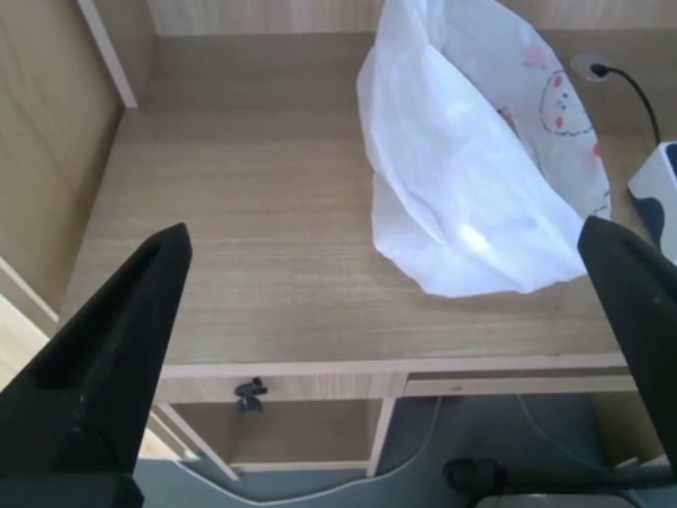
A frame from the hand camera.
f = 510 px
The distance of the bag near column 475, row 142 from the spot at pixel column 6, row 328 is about 0.46 m.
Of the spot at pixel column 128, row 111 and the bag near column 475, row 142, the one with the larger depth is the spot at pixel column 128, row 111.
The distance from the camera to the spot at pixel column 396, row 462 comes out to 1.01 m.
The range from the camera to the spot at pixel column 180, row 59 is 0.63 m.
From the spot at pixel column 415, row 474 to the spot at pixel column 180, row 59 it is 0.83 m.
From where the picture was taken, the spot at pixel column 6, row 328 is about 0.49 m away.
